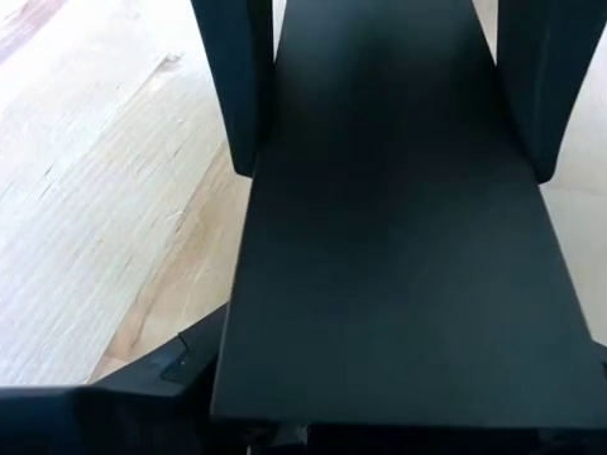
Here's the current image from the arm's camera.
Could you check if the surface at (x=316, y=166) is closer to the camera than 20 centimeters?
yes

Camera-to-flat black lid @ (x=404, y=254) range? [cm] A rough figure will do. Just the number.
7

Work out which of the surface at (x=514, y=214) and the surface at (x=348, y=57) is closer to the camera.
surface at (x=514, y=214)

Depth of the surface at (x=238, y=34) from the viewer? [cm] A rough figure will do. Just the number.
7

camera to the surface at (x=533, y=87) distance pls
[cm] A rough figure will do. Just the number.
8

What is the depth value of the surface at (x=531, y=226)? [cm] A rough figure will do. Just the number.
7

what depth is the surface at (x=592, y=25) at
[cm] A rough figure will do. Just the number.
6

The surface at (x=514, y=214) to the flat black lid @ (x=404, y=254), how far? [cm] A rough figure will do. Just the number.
2

